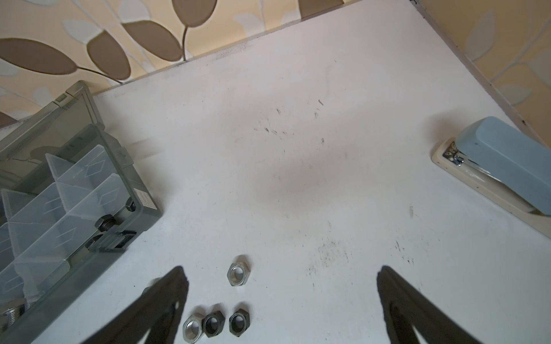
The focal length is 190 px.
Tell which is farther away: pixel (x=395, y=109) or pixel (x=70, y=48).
pixel (x=70, y=48)

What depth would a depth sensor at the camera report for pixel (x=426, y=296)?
approx. 20.6 cm

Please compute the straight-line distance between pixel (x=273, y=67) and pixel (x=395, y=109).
approx. 22.3 cm

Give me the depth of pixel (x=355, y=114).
approx. 30.0 cm

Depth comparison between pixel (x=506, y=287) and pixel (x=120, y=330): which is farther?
pixel (x=506, y=287)

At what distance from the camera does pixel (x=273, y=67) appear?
approx. 36.8 cm

